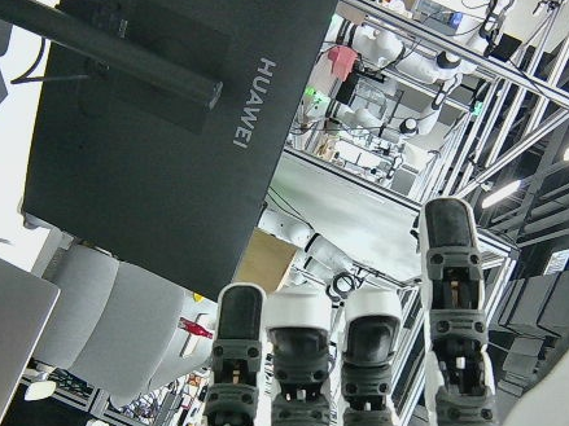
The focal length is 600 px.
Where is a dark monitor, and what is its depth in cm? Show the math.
Pixel: (153, 176)
Edges: (49, 61), (282, 146)
Size in the image = sqrt((282 - 49)^2 + (146 - 61)^2) = 248 px
Actual size: about 30.7 cm
Distance = focal length * actual size / size in the image = 600 * 30.7 / 248 = 74.3 cm
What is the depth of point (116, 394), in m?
2.05
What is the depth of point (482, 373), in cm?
17.6
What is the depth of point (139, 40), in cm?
72.2
